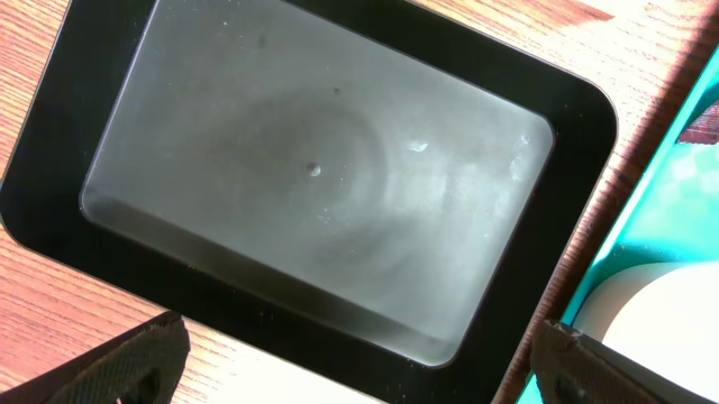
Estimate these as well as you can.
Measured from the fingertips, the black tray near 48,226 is 20.3 cm away.
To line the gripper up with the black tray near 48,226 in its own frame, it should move 17.3 cm left and 2.7 cm down.
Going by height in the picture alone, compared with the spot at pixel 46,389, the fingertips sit higher.
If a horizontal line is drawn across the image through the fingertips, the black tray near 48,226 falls above it.
